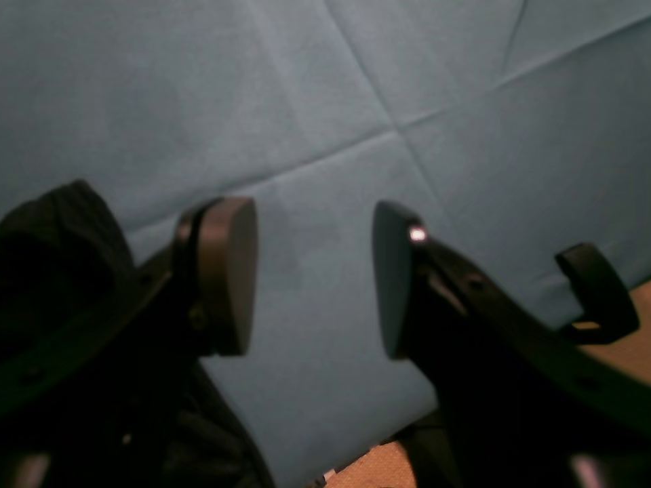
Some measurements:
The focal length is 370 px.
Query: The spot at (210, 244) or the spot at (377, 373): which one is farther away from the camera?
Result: the spot at (377, 373)
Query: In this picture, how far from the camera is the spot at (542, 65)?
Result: 31.3 centimeters
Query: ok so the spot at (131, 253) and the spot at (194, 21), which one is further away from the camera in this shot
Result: the spot at (194, 21)
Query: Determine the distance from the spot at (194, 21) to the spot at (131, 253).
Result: 17.8 centimeters
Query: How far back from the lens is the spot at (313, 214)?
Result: 24.4 centimeters
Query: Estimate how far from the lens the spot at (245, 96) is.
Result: 25.9 centimeters
